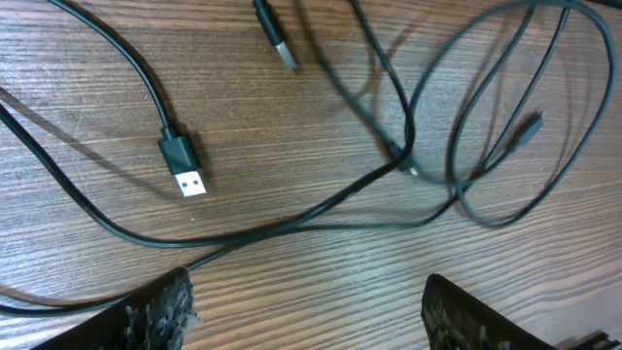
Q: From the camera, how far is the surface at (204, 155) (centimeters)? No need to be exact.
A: The surface at (204, 155) sits about 15 cm away.
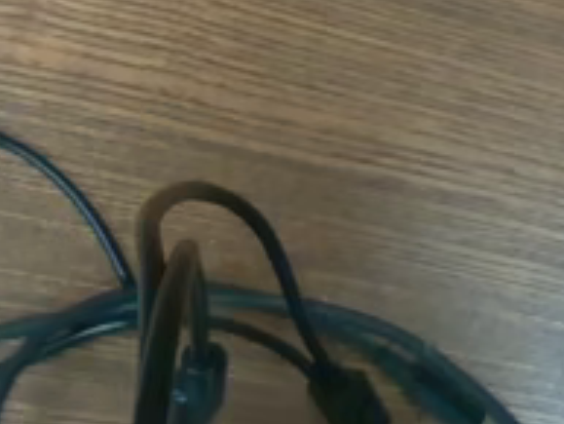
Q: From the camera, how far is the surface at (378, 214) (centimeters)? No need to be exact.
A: The surface at (378, 214) sits about 29 cm away.
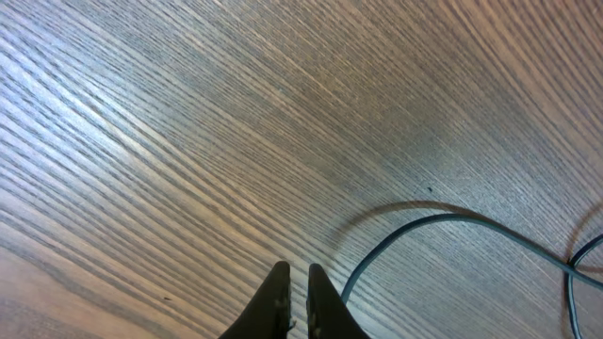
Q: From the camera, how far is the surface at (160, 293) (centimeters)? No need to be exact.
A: The surface at (160, 293) sits about 18 cm away.
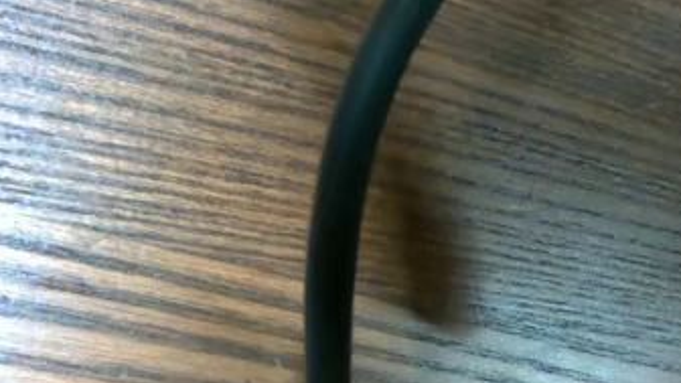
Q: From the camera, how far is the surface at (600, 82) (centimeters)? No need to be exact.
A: The surface at (600, 82) sits about 9 cm away.
